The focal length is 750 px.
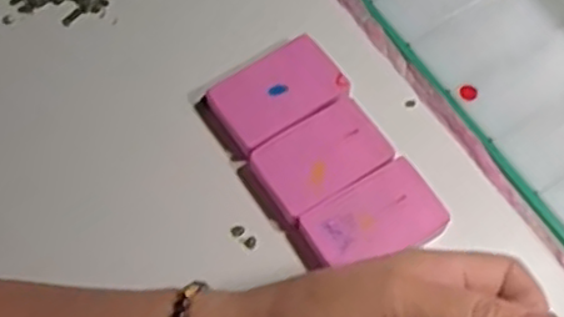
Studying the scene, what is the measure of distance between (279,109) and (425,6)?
0.119 metres

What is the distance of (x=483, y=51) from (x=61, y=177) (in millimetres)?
277

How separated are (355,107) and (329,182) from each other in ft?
0.156

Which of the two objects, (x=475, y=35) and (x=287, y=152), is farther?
(x=475, y=35)

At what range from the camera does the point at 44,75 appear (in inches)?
18.59

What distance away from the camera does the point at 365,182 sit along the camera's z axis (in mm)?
393

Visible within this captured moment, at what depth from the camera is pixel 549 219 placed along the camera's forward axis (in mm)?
399

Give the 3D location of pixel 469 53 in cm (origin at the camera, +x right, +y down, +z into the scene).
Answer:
(11.1, -6.3, 44.0)

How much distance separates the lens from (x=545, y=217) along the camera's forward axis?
15.76 inches

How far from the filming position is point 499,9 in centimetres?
45.5

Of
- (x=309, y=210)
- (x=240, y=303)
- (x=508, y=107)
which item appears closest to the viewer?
(x=240, y=303)

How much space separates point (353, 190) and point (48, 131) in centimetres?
21.0

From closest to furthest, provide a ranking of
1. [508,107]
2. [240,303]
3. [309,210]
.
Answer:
[240,303]
[309,210]
[508,107]

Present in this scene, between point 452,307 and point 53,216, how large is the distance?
0.317 m

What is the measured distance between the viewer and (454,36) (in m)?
0.447

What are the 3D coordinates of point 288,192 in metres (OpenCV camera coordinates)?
(0.003, 0.018, 0.390)

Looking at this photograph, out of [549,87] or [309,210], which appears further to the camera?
[549,87]

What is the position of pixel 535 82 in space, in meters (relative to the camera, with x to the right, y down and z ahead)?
(0.148, -0.044, 0.431)

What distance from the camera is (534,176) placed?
1.334 feet

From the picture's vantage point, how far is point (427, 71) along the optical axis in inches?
17.28

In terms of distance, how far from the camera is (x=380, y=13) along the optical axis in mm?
456

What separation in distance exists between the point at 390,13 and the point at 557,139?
0.124m

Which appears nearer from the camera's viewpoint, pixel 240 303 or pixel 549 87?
pixel 240 303
